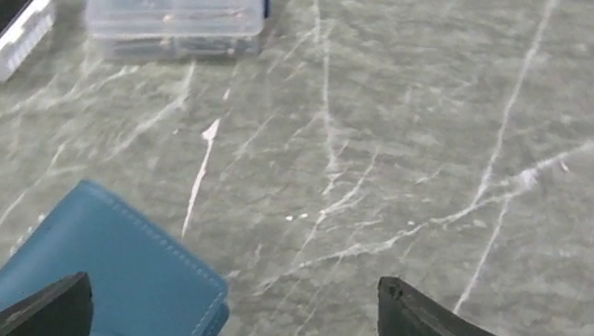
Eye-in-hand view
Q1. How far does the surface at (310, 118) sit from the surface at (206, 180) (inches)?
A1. Around 3.7 in.

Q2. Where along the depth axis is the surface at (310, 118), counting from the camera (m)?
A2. About 0.439 m.

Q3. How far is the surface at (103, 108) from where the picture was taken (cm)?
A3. Roughly 43.2 cm.

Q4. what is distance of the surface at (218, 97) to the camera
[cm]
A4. 44.4 cm, roughly.

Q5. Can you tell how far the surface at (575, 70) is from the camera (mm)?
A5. Looks like 480 mm.

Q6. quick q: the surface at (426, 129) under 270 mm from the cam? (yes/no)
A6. no

